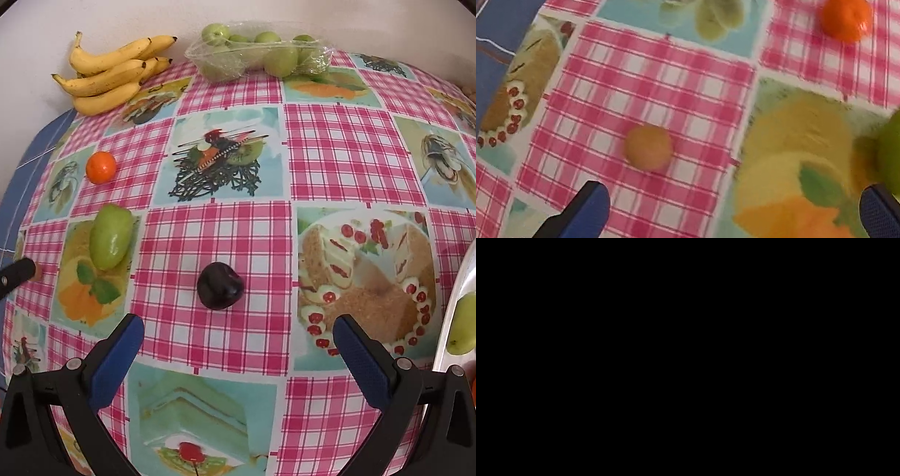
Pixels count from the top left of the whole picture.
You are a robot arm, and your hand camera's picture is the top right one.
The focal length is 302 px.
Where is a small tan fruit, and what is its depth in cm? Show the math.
Location: (648, 146)
Edges: (622, 141), (674, 154)
Apparent size = sqrt((674 - 622)**2 + (154 - 141)**2) = 54 px
True size ~ 2.8 cm
Depth = focal length * true size / apparent size = 302 * 2.8 / 54 = 15.7 cm
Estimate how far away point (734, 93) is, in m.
0.183
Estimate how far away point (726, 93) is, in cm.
18.2
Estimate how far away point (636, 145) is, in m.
0.146
